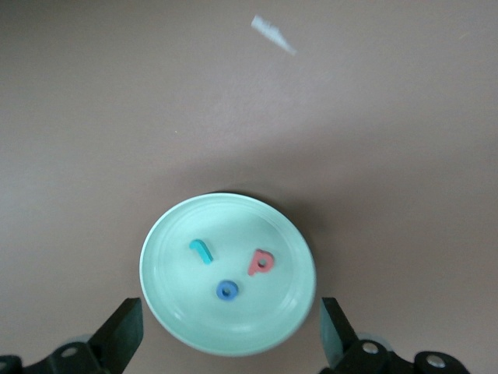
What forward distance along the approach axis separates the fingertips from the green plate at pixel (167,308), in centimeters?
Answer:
18.5 cm
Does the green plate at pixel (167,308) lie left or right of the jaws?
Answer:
Left
